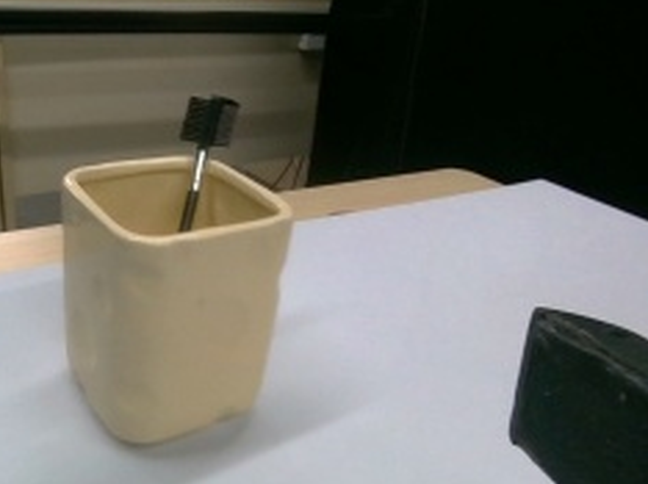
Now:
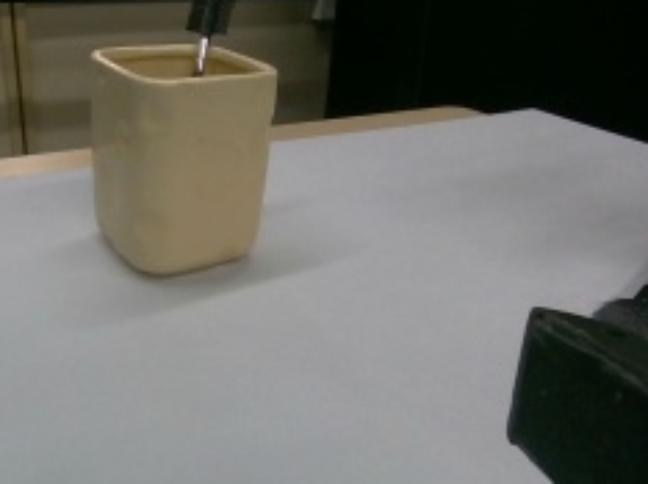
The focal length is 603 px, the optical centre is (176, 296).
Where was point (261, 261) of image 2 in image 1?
[265, 411]
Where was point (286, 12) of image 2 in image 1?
[272, 43]
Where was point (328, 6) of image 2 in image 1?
[316, 39]
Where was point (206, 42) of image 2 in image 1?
[203, 157]
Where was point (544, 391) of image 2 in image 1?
on the gripper
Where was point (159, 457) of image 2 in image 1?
out of view
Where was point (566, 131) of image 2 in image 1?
[580, 212]
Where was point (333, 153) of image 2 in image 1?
[337, 243]
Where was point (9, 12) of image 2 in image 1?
out of view
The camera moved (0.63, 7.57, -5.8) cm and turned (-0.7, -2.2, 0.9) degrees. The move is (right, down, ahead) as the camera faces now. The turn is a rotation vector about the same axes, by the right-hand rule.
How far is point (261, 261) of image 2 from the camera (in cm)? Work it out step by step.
Match in image 1: (265, 411)
Lens distortion: small
Without the rotation = (265, 411) rotated by (0.7, 2.2, -0.9) degrees = (290, 403)
Parallax in y = 403 - 261 = 142 px
Pixels from centre = 403 - 296 = 107 px
Depth = (focal length * move down - pixels from centre * move ahead) / parallax = (603 * 7.57 - 107 * (-5.8)) / 142 = (4564.71 - (-620.6)) / 142 = 5185.31 / 142 = 36.5 cm
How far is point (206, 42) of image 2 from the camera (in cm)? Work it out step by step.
Match in image 1: (203, 157)
Lens distortion: small
Without the rotation = (203, 157) rotated by (0.7, 2.2, -0.9) degrees = (224, 148)
Parallax in y = 148 - 42 = 106 px
Pixels from centre = 148 - 296 = -148 px
Depth = (focal length * move down - pixels from centre * move ahead) / parallax = (603 * 7.57 - (-148) * (-5.8)) / 106 = (4564.71 - 858.4) / 106 = 3706.31 / 106 = 35.0 cm
